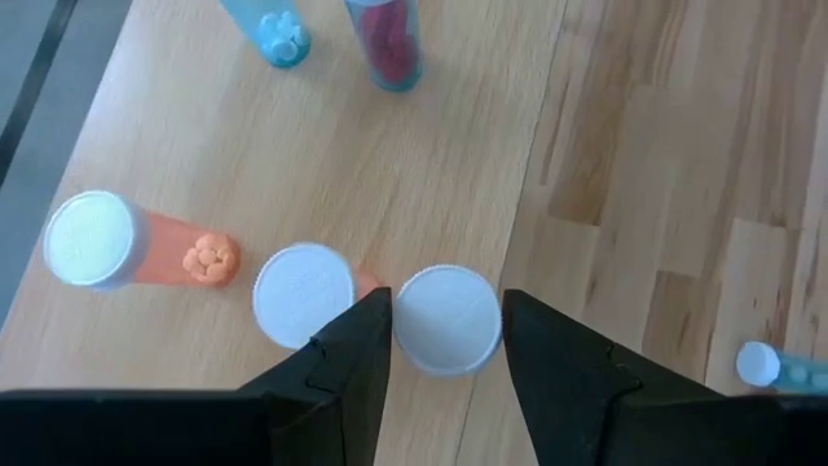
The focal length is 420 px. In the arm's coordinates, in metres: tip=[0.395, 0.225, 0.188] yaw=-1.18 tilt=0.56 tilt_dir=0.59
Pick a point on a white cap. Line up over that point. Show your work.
White cap: at (446, 308)
Going straight down, the gripper lands at: (455, 309)
Gap right in the picture ≈ -0.002 m
Gap up in the picture ≈ 0.000 m
Picture right, in the arm's axes = (cos(yaw), sin(yaw)) = (cos(-1.18), sin(-1.18)) = (0.381, -0.925)
Picture up, in the arm's axes = (-sin(yaw), cos(yaw)) = (0.925, 0.381)
Move = gap right * picture right + gap up * picture up = -0.002 * (0.381, -0.925) + 0.000 * (0.925, 0.381) = (-0.001, 0.002) m
Target = tip + move = (0.395, 0.225) + (-0.001, 0.002) = (0.394, 0.227) m
Length of the move = sqrt((-0.001)^2 + 0.002^2) = 0.002 m
Lined up before moving (within 0.02 m)? 0.002 < 0.02, so yes
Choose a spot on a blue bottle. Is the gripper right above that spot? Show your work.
Blue bottle: at (268, 20)
Going straight down, the gripper lands at: (455, 309)
Gap right in the picture ≈ -0.071 m
Gap up in the picture ≈ 0.110 m
Picture right, in the arm's axes = (cos(yaw), sin(yaw)) = (cos(-1.18), sin(-1.18)) = (0.381, -0.925)
Picture up, in the arm's axes = (-sin(yaw), cos(yaw)) = (0.925, 0.381)
Move = gap right * picture right + gap up * picture up = -0.071 * (0.381, -0.925) + 0.110 * (0.925, 0.381) = (0.075, 0.108) m
Target = tip + move = (0.395, 0.225) + (0.075, 0.108) = (0.470, 0.333) m
Length of the move = sqrt(0.075^2 + 0.108^2) = 0.131 m
Lined up (within 0.02 m)? 0.131 >= 0.02, so no
